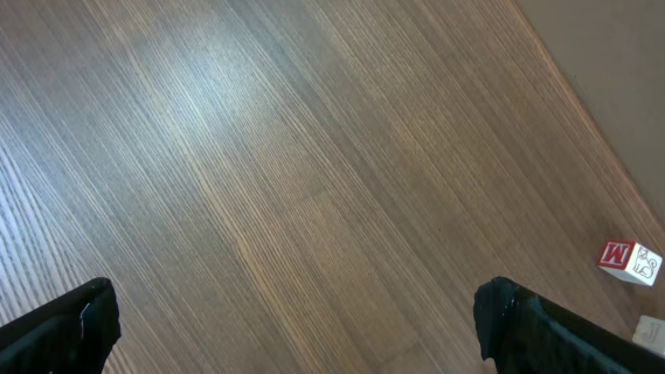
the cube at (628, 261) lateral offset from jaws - 300 millimetres to the right
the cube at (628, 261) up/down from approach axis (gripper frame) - 161 millimetres down
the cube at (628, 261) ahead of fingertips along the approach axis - 203 millimetres
